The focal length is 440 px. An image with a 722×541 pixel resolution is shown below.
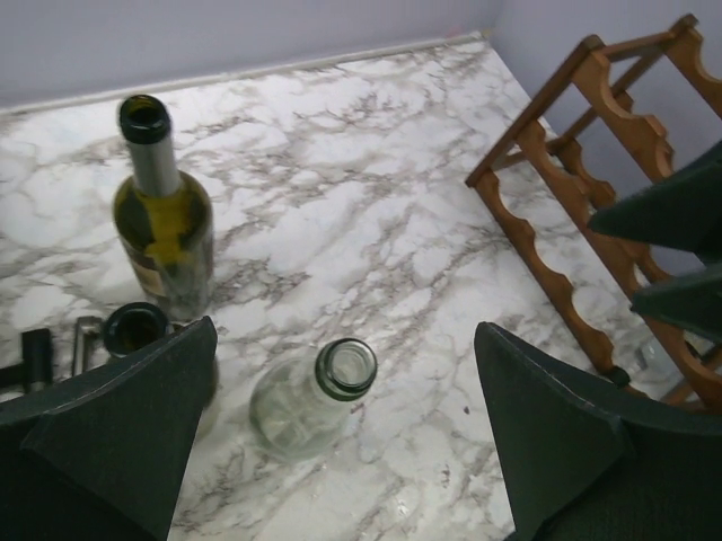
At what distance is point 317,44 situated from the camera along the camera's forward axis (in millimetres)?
700

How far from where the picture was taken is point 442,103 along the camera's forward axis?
2.498ft

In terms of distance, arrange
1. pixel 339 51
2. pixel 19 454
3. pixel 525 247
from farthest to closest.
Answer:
pixel 339 51 > pixel 525 247 > pixel 19 454

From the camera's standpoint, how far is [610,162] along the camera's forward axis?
0.769 metres

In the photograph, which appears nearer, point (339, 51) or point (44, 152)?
point (44, 152)

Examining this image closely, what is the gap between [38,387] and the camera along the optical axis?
407 mm

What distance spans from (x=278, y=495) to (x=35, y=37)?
566 millimetres

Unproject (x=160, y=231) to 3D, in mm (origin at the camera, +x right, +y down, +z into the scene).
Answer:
(-153, -33, 330)

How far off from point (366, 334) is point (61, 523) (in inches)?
18.92

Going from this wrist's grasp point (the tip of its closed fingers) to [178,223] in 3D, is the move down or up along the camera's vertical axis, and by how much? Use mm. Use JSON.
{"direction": "up", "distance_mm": 59}

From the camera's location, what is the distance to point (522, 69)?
88.3 cm

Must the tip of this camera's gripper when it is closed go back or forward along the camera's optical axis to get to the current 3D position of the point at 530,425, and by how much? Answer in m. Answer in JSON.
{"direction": "back", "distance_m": 0.047}

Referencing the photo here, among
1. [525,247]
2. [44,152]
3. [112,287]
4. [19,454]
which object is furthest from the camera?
[525,247]

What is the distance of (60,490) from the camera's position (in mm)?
73

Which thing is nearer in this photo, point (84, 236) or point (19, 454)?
point (19, 454)

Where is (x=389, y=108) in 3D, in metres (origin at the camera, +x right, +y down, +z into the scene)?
(0.041, -0.273, 0.719)

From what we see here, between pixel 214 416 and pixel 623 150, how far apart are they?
75.2 cm

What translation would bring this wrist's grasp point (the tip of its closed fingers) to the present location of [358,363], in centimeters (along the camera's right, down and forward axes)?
(0.3, 2.5, 7.2)

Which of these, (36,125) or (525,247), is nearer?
(36,125)

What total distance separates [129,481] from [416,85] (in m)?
0.777

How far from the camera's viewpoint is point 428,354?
1.856ft

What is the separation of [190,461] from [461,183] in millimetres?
535

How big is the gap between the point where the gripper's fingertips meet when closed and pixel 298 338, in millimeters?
387

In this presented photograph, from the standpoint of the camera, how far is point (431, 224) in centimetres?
64.9

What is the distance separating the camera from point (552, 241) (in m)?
0.707

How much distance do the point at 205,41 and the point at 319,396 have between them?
56.2 centimetres

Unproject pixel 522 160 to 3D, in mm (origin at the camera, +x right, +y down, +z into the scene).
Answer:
(262, -192, 731)
